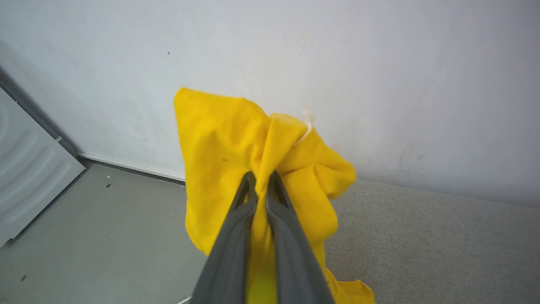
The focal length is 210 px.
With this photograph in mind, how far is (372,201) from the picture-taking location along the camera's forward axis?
1.314 feet

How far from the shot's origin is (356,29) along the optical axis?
327 millimetres

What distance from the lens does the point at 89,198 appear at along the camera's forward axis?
42.02 inches

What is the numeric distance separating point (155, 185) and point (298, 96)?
2.804 ft

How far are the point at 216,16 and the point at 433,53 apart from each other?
1.253 ft

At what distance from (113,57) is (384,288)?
0.833 metres

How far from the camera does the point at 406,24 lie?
297 millimetres

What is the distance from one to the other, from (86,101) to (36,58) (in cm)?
24.4

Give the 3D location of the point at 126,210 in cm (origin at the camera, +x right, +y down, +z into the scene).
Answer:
(-67.1, 30.3, 97.8)

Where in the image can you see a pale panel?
[30, 164]

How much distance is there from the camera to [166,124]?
2.358 ft

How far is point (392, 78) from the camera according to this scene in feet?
1.157

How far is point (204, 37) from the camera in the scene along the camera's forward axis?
44.5 cm

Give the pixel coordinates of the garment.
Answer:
[219,134]

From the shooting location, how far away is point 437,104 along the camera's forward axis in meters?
0.349

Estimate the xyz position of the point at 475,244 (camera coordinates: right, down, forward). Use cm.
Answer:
(32.7, 15.4, 31.2)

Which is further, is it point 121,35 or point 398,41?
point 121,35

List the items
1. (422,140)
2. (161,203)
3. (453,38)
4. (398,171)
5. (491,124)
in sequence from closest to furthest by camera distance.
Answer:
(453,38), (491,124), (422,140), (398,171), (161,203)

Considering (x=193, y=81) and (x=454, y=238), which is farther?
(x=193, y=81)
